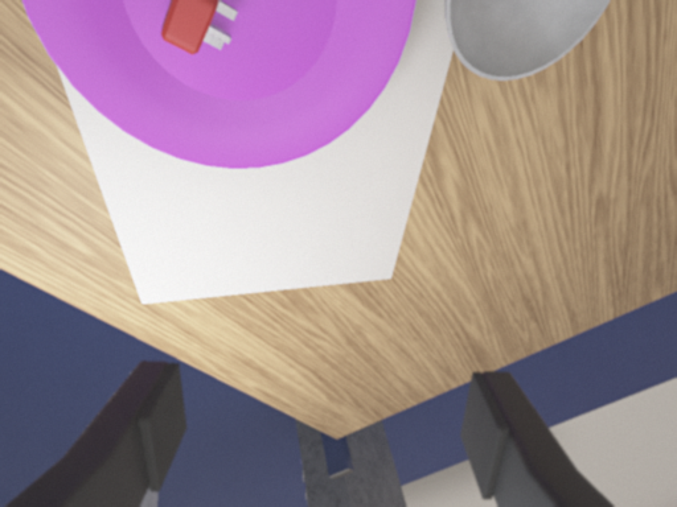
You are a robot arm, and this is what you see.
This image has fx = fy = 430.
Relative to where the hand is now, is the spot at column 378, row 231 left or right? right
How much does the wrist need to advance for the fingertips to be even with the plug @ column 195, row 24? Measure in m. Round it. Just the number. 0.21
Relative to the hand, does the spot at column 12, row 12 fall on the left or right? left
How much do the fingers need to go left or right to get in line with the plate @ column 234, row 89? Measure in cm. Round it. 8 left
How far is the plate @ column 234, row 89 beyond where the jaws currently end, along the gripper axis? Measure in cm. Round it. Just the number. 27
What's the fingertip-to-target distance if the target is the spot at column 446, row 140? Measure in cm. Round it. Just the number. 36
